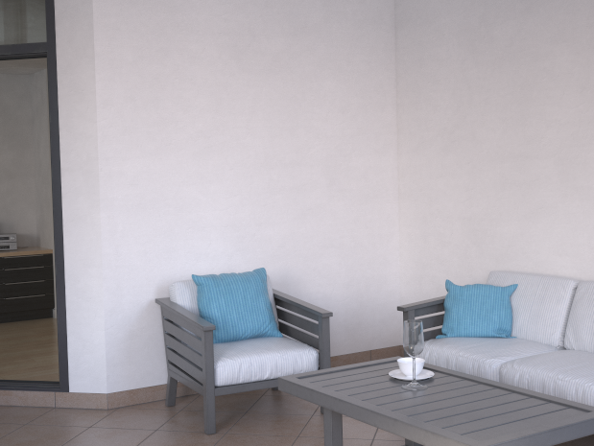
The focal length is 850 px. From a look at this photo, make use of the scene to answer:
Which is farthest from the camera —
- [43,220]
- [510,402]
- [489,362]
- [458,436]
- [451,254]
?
[43,220]

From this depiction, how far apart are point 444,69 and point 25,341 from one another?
15.2ft

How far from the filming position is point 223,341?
4.99 metres

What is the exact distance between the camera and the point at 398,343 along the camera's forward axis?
20.9 feet

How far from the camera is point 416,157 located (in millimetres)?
6110

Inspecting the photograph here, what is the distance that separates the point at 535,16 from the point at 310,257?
214cm

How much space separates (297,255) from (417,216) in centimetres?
95

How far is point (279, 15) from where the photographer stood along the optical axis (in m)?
5.70

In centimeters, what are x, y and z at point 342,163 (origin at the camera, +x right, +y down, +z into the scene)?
(32, -42, 602)

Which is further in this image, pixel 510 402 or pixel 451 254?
pixel 451 254

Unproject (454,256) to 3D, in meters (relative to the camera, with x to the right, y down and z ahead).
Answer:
(1.08, 0.23, 5.84)

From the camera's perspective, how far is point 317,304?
5944 mm

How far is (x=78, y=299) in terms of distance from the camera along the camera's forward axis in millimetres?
5136

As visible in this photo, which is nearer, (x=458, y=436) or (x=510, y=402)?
(x=458, y=436)

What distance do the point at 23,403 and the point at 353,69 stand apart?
3147 millimetres

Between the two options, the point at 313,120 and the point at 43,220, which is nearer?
the point at 313,120

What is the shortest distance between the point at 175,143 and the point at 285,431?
1902 millimetres

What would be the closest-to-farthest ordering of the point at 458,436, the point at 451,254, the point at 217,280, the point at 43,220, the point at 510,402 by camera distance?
1. the point at 458,436
2. the point at 510,402
3. the point at 217,280
4. the point at 451,254
5. the point at 43,220

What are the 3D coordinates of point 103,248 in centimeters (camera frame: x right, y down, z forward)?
(-116, 16, 509)

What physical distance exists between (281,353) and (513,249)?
5.45ft

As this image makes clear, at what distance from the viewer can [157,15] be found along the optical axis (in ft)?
17.1

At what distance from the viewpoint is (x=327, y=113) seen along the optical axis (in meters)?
5.94

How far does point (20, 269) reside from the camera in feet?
29.6
